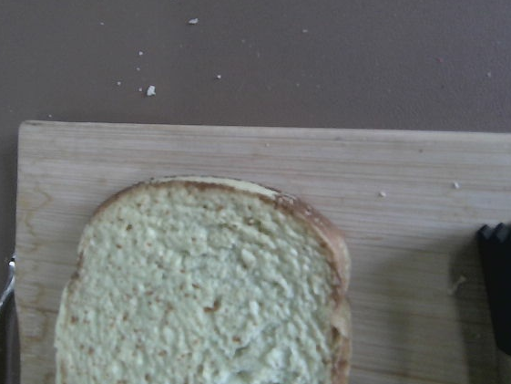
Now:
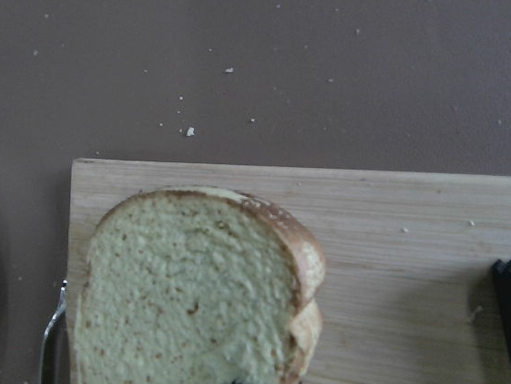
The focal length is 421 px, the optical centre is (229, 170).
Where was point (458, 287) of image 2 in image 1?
[440, 256]
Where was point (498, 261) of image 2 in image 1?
[485, 226]
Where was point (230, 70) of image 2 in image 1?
[195, 21]
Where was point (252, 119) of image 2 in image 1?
[218, 76]
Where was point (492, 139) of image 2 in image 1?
[480, 94]
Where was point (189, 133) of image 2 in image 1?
[150, 92]
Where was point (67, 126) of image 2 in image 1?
[17, 86]
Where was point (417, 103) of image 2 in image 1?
[399, 55]
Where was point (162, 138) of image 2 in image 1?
[120, 98]
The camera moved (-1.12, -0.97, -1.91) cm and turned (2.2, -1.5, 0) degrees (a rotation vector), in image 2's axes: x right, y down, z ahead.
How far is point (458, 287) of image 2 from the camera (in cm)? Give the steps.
Match in image 1: (440, 256)
Lens distortion: small
Without the rotation = (440, 256) rotated by (-2.2, 1.5, 0) degrees = (456, 274)
Shift in y = 274 - 287 = -13 px
Pixels from centre = 274 - 170 = 104 px
Depth = (focal length × move down - pixels from centre × move ahead) / shift = (421 × (-0.97) - 104 × (-1.91)) / (-13) = (-408.37 - (-198.64)) / (-13) = -209.73 / (-13) = 16.1 cm
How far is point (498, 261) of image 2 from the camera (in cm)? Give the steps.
Match in image 1: (485, 226)
Lens distortion: small
Without the rotation = (485, 226) rotated by (-2.2, 1.5, 0) degrees = (502, 244)
Shift in y = 244 - 261 = -17 px
Pixels from centre = 244 - 170 = 74 px
Depth = (focal length × move down - pixels from centre × move ahead) / shift = (421 × (-0.97) - 74 × (-1.91)) / (-17) = (-408.37 - (-141.34)) / (-17) = -267.03 / (-17) = 15.7 cm
